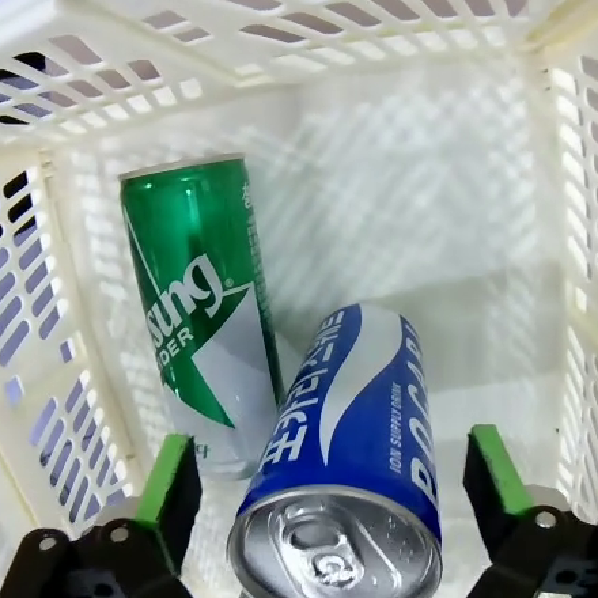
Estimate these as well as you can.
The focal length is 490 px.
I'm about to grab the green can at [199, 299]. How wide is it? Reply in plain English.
Side to side, the width of the green can at [199, 299] is about 49 mm.
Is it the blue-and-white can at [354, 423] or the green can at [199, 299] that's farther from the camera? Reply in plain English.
Comparing the green can at [199, 299] and the blue-and-white can at [354, 423], the more distant object is the green can.
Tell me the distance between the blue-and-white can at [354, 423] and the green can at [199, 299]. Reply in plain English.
From the blue-and-white can at [354, 423] to the green can at [199, 299] it is 81 mm.
